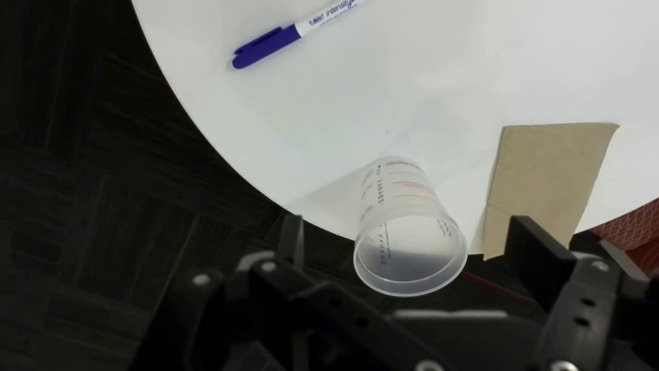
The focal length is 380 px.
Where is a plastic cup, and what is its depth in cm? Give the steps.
Location: (410, 242)
Opposite edges: (406, 296), (420, 168)
Apparent size = √((420 - 406)² + (296 - 168)²) = 129 px
Real size ≈ 11.8 cm
Distance = focal length · real size / apparent size = 380 · 11.8 / 129 = 34.8 cm
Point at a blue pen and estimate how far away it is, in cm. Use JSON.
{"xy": [280, 37], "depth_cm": 31.0}
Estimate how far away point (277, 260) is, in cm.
12.0
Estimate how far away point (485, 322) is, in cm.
9.4
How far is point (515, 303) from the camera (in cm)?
163.9
